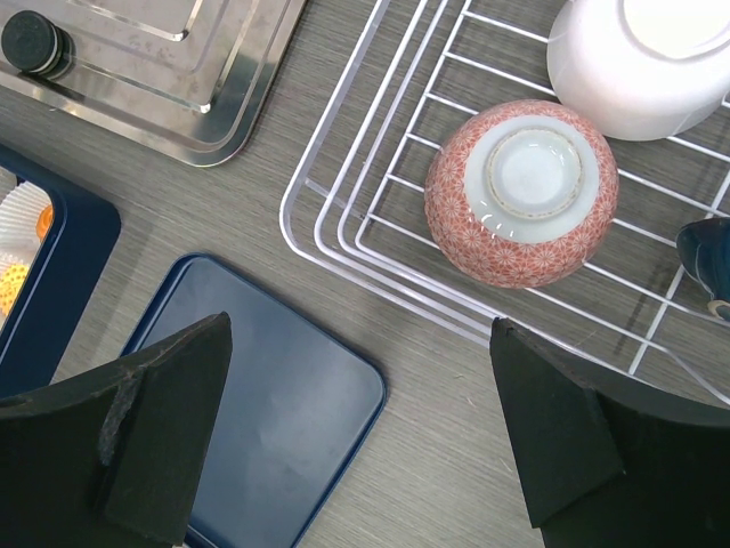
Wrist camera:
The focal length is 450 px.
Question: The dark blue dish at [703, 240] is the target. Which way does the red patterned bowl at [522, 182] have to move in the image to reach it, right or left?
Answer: right

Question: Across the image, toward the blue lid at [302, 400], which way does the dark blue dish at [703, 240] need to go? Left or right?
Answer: left

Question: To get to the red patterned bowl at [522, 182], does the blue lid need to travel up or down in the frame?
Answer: up

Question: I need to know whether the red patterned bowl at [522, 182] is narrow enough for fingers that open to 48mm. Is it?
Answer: no

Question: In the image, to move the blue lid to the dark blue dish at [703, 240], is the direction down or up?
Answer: up

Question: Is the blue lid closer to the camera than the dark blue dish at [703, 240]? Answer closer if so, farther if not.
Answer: farther

